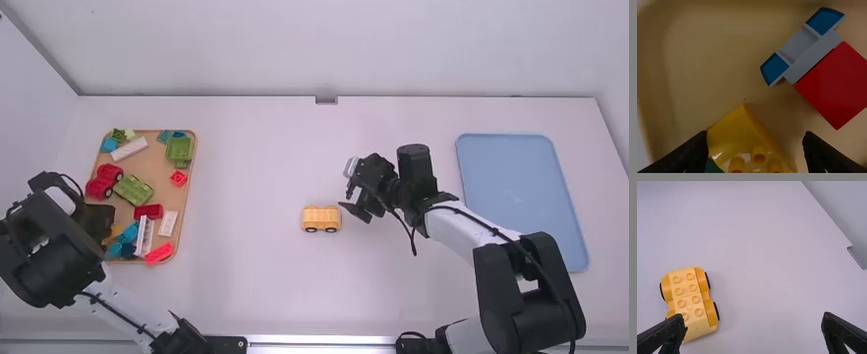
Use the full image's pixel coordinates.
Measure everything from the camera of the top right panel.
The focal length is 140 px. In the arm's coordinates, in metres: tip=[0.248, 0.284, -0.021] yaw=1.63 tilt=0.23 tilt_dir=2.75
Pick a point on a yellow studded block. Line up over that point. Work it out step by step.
Yellow studded block: pixel (741, 139)
Going straight down, the gripper lands at: (755, 139)
Gap right in the image ~ -0.010 m
Gap up in the image ~ 0.009 m
Image right, in the arm's axes = (cos(yaw), sin(yaw)) = (cos(1.63), sin(1.63)) = (-0.059, 0.998)
Image up, in the arm's axes = (-sin(yaw), cos(yaw)) = (-0.998, -0.059)
Move = gap right * image right + gap up * image up = -0.010 * (-0.059, 0.998) + 0.009 * (-0.998, -0.059) = (-0.008, -0.011) m
New position = tip + move = (0.248, 0.284) + (-0.008, -0.011) = (0.240, 0.273) m
Distance to move = sqrt((-0.008)**2 + (-0.011)**2) = 0.014 m
Lined up before the move (within 0.02 m)? 0.014 < 0.02, so yes
